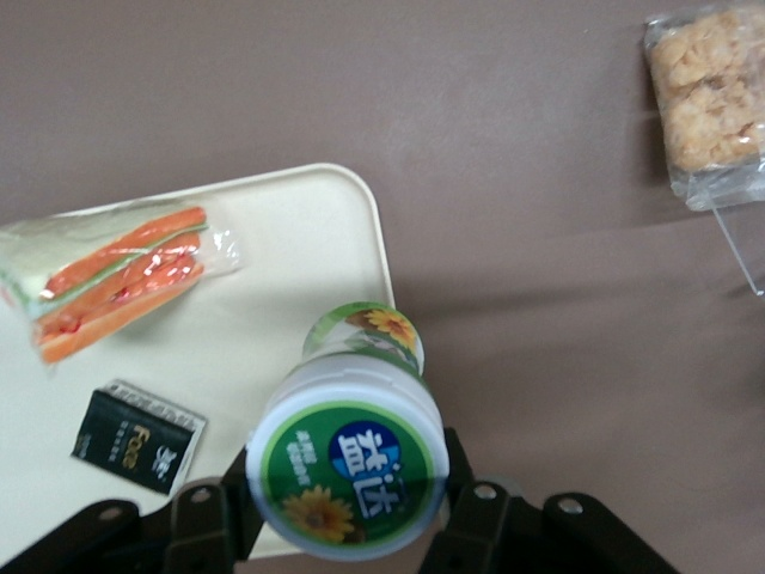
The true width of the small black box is 7.4 centimetres.
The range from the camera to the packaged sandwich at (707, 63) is 24.7 centimetres.
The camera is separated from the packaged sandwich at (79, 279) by 22.6 centimetres.
